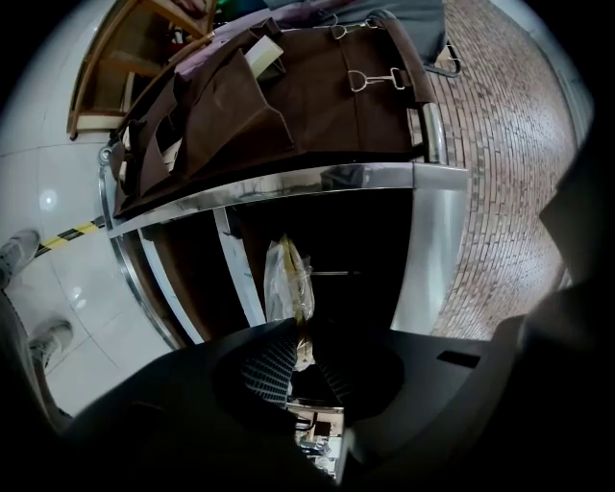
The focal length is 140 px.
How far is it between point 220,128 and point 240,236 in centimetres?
13.1

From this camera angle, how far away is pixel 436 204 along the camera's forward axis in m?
0.115

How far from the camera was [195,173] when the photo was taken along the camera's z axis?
16.2 cm

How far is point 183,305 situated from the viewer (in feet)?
1.073

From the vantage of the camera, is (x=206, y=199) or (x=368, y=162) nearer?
(x=368, y=162)

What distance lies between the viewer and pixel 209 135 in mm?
122

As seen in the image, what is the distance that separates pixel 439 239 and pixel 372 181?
103 millimetres

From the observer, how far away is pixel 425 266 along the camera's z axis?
140 millimetres

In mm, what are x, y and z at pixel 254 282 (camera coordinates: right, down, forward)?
(-75, 56, 208)

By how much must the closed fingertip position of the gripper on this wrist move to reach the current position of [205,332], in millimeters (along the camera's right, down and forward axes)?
(-336, 237, 275)

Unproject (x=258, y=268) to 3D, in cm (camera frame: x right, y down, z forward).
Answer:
(-7.0, 3.7, 22.0)

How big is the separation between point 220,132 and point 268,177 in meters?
0.075

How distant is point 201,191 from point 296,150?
0.396 ft

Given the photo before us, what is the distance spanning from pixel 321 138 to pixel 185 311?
51.5cm

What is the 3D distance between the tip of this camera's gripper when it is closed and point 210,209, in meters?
0.158

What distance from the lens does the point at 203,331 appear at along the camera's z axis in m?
0.377

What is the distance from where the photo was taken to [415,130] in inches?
4.33

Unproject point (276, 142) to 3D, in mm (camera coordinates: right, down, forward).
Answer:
(-30, -112, 138)

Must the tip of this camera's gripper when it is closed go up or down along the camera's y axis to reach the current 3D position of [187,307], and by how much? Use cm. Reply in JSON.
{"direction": "down", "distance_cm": 13.4}

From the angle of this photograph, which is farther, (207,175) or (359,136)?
(207,175)

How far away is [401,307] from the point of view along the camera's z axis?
164 mm

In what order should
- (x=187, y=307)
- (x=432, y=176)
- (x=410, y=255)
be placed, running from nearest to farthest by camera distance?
(x=432, y=176) → (x=410, y=255) → (x=187, y=307)

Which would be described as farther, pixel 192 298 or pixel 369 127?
pixel 192 298

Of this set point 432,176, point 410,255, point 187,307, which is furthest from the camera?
point 187,307

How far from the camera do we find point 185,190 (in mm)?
175

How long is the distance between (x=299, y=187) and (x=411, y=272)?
0.511ft

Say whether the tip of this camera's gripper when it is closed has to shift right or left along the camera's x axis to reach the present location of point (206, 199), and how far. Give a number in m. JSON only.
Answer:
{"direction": "left", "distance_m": 0.124}
